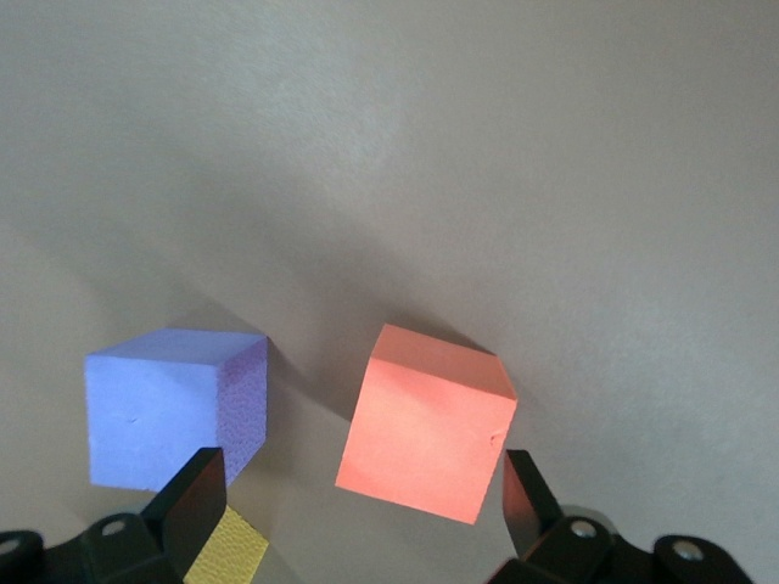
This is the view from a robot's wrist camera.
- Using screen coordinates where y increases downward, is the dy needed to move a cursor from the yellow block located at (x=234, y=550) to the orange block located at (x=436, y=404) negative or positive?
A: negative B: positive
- A: negative
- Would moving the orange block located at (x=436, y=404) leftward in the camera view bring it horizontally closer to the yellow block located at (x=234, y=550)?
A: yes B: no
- A: yes
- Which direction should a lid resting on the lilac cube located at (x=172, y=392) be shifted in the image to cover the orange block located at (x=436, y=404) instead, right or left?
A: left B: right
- B: right
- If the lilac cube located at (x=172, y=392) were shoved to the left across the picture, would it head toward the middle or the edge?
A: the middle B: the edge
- B: the edge
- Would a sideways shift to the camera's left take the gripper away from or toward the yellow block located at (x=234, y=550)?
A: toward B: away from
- A: toward
